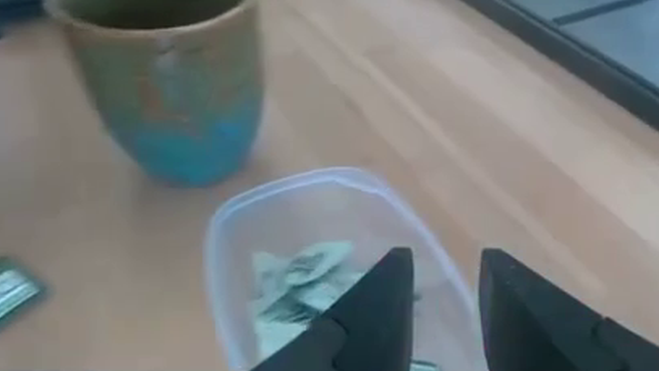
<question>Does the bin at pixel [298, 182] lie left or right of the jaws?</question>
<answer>left</answer>
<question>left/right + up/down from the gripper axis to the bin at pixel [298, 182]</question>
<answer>Left 6.2 centimeters, down 3.4 centimeters</answer>
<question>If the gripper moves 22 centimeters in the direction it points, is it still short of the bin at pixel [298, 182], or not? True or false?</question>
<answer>False</answer>
